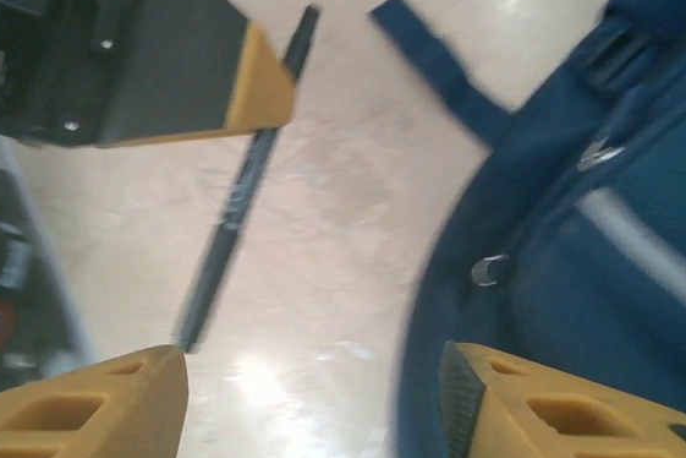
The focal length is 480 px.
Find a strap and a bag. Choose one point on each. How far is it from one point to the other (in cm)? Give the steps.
Strap: at (484, 119), depth: about 27.2 cm
Bag: at (566, 266), depth: about 16.2 cm
Gap in the image plane: about 6.7 cm
Depth gap = 27.2 - 16.2 = 11.0 cm
Distance = sqrt(gap in the image plane^2 + depth gap^2) = sqrt(6.7^2 + 11.0^2) = 12.9 cm
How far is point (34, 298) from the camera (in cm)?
35.4
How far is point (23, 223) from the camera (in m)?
0.392
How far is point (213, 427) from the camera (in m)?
0.269
